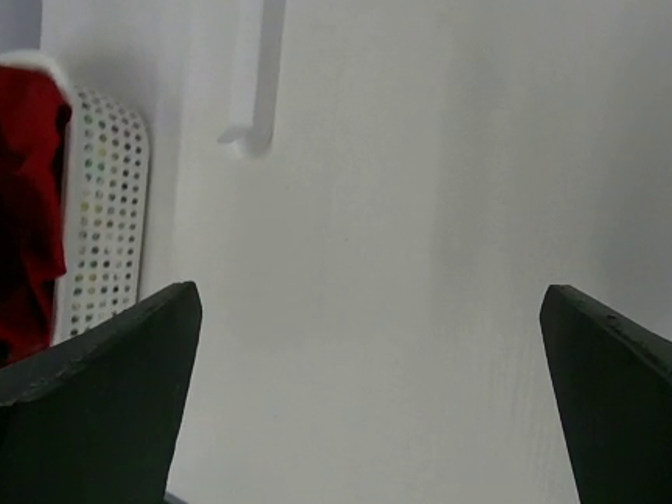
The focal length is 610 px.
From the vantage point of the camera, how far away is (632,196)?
0.967ft

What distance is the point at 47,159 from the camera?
1.616 feet

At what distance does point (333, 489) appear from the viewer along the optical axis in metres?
0.409

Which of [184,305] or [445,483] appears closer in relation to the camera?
[184,305]

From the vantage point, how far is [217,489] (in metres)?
0.498

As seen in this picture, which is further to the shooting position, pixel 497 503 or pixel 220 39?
pixel 220 39

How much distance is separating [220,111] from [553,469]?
40.5 cm

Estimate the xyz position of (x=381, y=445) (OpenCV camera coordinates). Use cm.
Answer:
(3.1, 12.6, 38.7)

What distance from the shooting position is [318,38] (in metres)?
0.467

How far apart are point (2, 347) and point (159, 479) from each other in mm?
474

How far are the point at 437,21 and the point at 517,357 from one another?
0.725ft

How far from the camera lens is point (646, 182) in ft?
0.954

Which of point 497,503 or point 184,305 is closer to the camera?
point 184,305

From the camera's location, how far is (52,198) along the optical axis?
488mm

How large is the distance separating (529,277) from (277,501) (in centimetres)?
25.9

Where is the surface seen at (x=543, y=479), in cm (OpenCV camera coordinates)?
(11.3, 12.3, 31.0)

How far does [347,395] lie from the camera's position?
0.413m

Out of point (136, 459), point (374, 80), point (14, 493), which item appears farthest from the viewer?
point (374, 80)

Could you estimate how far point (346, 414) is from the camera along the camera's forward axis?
412mm

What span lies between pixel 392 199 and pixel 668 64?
0.180 metres

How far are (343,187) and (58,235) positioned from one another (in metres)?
0.240

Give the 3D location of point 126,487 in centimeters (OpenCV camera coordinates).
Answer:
(-3.8, 4.2, 10.7)

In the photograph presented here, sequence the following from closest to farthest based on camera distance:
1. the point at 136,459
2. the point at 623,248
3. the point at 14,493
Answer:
the point at 14,493
the point at 136,459
the point at 623,248
